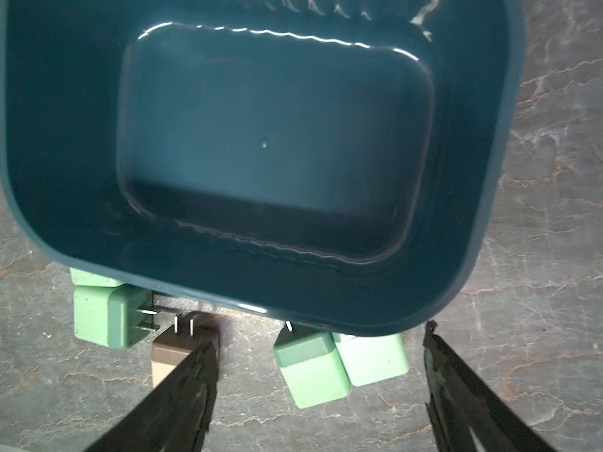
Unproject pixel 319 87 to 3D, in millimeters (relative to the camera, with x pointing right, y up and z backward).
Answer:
(13, 88, -171)

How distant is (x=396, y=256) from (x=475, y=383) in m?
0.097

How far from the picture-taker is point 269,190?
7.32 inches

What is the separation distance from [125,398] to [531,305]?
1.093ft

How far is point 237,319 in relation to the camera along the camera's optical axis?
8.12 inches

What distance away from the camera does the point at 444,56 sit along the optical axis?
0.479 ft

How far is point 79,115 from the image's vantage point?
0.173 meters

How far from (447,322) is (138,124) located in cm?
26.6

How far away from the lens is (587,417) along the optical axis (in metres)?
0.163

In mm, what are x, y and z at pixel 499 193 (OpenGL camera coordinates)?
(131, 20, -157)

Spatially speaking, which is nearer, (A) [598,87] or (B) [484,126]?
(B) [484,126]

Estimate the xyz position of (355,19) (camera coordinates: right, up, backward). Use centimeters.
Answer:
(3.4, 11.9, -15.2)

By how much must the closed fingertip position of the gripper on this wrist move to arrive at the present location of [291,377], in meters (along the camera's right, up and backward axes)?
(-0.013, -0.046, -0.078)

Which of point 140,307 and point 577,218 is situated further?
point 140,307

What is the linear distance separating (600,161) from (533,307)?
0.095 metres

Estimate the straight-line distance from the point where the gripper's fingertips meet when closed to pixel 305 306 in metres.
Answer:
0.036

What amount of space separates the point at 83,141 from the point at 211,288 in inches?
5.34

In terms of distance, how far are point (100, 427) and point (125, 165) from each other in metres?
0.225

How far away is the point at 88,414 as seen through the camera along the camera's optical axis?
248 mm

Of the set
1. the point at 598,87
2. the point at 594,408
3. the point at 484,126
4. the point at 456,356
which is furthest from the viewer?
the point at 594,408

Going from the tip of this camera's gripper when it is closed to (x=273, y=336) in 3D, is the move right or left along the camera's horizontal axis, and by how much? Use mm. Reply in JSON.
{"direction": "left", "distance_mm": 28}

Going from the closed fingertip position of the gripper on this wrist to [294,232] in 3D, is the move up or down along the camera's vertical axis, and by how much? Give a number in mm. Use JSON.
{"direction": "up", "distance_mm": 45}

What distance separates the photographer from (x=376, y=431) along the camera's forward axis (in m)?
0.194

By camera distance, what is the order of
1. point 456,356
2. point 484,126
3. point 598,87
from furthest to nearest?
point 598,87
point 484,126
point 456,356

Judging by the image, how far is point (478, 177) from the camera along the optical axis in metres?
0.105

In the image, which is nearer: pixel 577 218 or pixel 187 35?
pixel 577 218

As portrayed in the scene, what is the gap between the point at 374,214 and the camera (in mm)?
174
